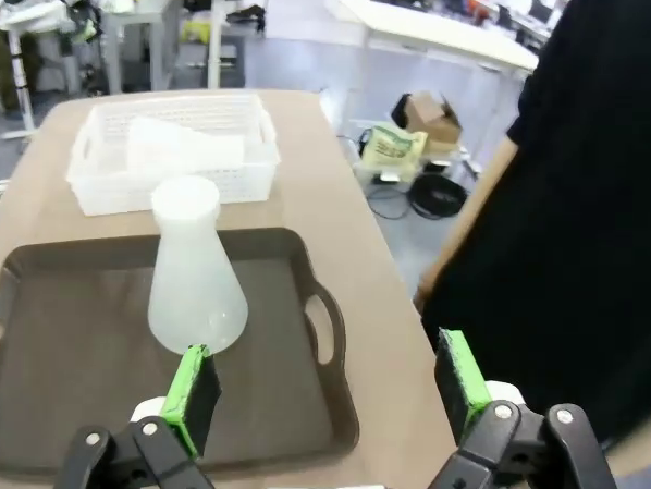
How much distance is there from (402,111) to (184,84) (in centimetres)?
162.5

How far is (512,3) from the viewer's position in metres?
4.997

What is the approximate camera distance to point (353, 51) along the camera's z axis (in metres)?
3.874

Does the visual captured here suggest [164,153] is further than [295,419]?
Yes

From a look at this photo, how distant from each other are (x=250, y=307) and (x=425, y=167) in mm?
1920

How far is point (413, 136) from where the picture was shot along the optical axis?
6.112 feet

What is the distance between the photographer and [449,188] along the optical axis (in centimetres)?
207.9

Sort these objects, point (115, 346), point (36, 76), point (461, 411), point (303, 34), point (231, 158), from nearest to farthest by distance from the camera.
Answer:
1. point (461, 411)
2. point (115, 346)
3. point (231, 158)
4. point (36, 76)
5. point (303, 34)

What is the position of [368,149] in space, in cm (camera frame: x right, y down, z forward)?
(20.5, -45.1, 184.1)

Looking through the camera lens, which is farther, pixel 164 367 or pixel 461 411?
pixel 164 367

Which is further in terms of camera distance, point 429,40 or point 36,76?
point 36,76

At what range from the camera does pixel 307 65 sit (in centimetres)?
332.9

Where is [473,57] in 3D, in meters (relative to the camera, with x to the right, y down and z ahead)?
(0.692, -0.882, 1.629)

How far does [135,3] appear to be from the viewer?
5.834 feet

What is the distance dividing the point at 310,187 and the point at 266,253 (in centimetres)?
16.1

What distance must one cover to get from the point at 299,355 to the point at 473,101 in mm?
3915

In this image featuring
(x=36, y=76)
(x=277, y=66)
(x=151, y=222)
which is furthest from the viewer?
(x=277, y=66)

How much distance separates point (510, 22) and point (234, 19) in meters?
4.279

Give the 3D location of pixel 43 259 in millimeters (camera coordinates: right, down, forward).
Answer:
(-352, 16, 405)

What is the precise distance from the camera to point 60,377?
323mm

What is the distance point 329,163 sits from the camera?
65.2cm

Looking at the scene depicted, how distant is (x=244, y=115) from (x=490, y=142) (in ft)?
8.961

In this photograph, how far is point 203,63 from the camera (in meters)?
3.003
